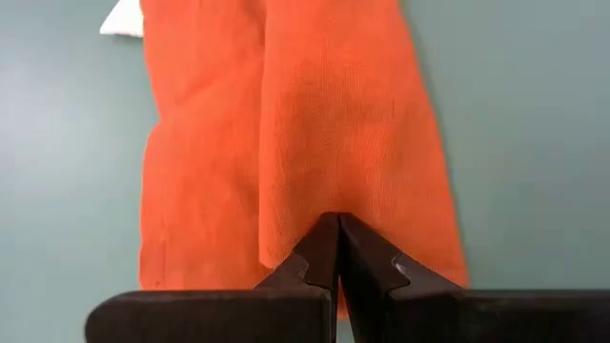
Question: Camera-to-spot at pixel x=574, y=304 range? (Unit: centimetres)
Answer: The camera is 3.5 cm from the spot at pixel x=574, y=304.

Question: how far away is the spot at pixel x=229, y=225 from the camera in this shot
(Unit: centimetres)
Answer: The spot at pixel x=229, y=225 sits about 12.0 cm away.

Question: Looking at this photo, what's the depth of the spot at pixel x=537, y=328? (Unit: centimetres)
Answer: Looks like 3.7 cm.

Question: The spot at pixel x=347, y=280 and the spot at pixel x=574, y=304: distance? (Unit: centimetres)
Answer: About 5.9 cm apart.

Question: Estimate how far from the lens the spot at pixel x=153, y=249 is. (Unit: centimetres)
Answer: Maybe 12.6 cm.

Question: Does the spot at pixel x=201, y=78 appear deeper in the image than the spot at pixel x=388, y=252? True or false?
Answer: true

